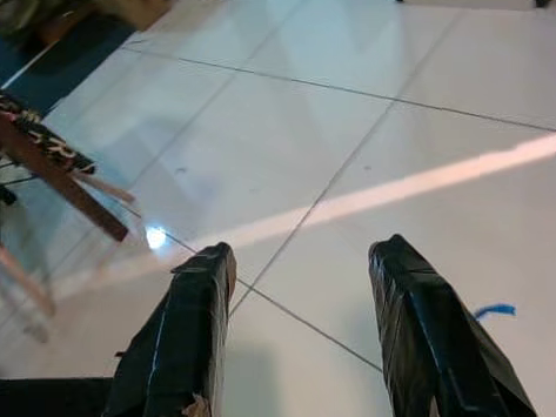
Taking 2 m as the threshold, is the point at <0, 107> beyond it from the camera?
=> no
In three-dimensional space, how far apart are the point at <113, 263> and the point at <321, 217>?
=> about 0.54 m
Please compare the point at <37, 302> and the point at <165, 367> and say which is nearer to the camera.
=> the point at <165, 367>
Depth check: which is nearer the camera, the point at <374, 253> or the point at <321, 217>?
=> the point at <374, 253>
From this vantage point, how far off is the point at <62, 147>?
=> about 1.03 m
How far off is the point at <165, 367> from the point at <374, 253>?
=> about 0.07 m
Depth reading at the point at <113, 263>?
=> about 1.17 m
